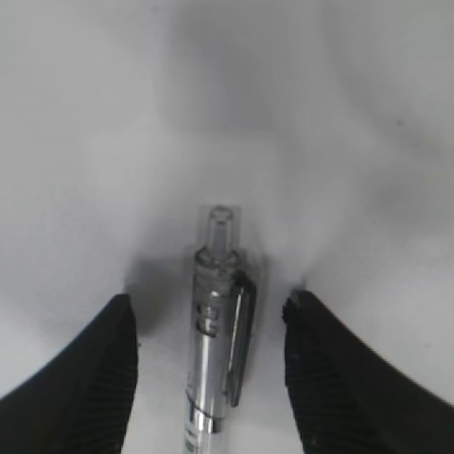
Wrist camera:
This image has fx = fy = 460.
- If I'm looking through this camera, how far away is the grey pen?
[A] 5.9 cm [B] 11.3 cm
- [B] 11.3 cm
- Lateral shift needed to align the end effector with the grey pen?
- right: 0.2 cm
